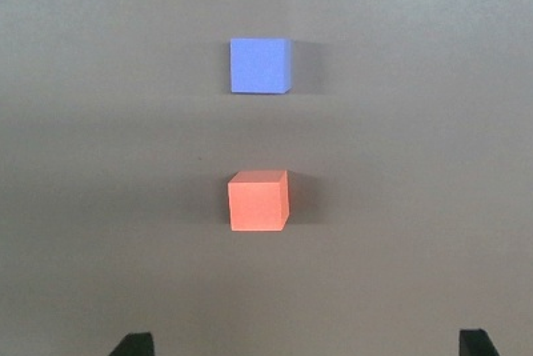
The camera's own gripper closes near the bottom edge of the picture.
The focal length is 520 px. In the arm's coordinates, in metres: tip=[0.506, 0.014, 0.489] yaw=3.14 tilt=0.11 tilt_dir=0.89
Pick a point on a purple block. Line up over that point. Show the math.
Purple block: pixel (261, 67)
Going straight down, the gripper lands at: (357, 119)
Gap right in the image: about -0.103 m
Gap up in the image: about 0.068 m
Image right, in the arm's axes = (cos(yaw), sin(yaw)) = (cos(3.14), sin(3.14)) = (-1.000, 0.002)
Image up, in the arm's axes = (-sin(yaw), cos(yaw)) = (-0.002, -1.000)
Move = gap right * image right + gap up * image up = -0.103 * (-1.000, 0.002) + 0.068 * (-0.002, -1.000) = (0.103, -0.068) m
New position = tip + move = (0.506, 0.014) + (0.103, -0.068) = (0.609, -0.054) m
Distance to move = sqrt(0.103^2 + (-0.068)^2) = 0.123 m
Lined up before moving (within 0.02 m)? 0.123 >= 0.02, so no
